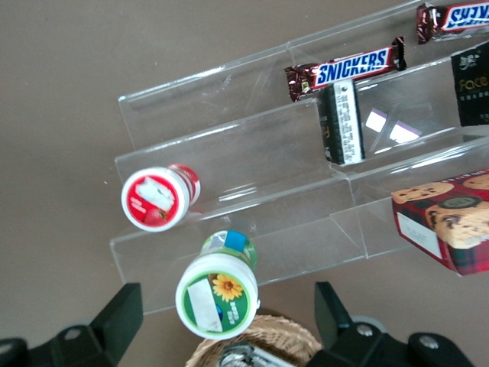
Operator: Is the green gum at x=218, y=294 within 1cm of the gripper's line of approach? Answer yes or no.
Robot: No
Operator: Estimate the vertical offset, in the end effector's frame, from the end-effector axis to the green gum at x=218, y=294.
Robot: Down: 2.3cm
